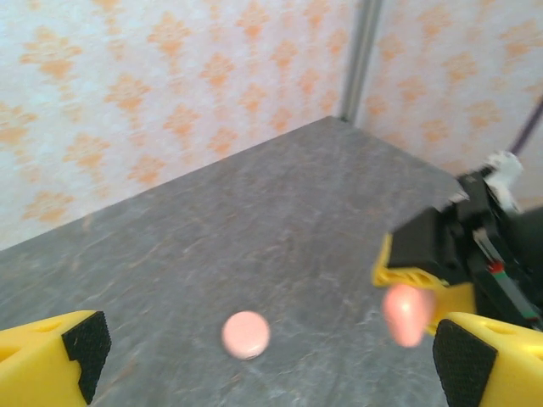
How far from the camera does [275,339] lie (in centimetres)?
36.0

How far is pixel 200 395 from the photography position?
315 mm

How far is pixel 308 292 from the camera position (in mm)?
406

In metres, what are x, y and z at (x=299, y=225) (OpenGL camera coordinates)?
(0.047, -0.032, -0.494)

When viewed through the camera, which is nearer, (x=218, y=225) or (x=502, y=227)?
(x=502, y=227)

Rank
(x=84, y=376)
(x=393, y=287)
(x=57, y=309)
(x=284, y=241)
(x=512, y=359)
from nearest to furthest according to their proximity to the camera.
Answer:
(x=512, y=359) < (x=84, y=376) < (x=393, y=287) < (x=57, y=309) < (x=284, y=241)

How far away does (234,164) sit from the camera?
60.5cm

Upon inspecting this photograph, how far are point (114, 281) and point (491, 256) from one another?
39.1cm

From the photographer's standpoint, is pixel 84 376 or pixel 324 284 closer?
pixel 84 376

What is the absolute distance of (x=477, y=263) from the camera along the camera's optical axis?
0.194 meters

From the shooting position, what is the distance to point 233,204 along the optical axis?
0.523 metres

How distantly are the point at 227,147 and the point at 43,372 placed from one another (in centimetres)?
56.3

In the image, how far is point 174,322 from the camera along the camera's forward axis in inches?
14.58

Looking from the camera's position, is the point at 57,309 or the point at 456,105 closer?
the point at 57,309

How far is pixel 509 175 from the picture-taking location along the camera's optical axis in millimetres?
259

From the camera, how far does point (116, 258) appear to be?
435 millimetres

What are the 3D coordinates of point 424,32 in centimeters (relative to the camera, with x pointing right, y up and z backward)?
(28.7, 31.4, -60.4)

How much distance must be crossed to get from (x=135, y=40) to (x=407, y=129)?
0.552 metres

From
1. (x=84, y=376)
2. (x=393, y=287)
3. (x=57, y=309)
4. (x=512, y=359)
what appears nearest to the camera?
(x=512, y=359)

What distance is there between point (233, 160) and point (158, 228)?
0.662 feet

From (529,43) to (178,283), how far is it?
61.5 centimetres

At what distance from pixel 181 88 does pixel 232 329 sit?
0.346 metres

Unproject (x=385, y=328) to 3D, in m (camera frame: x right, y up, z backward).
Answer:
(0.134, -0.140, -0.375)
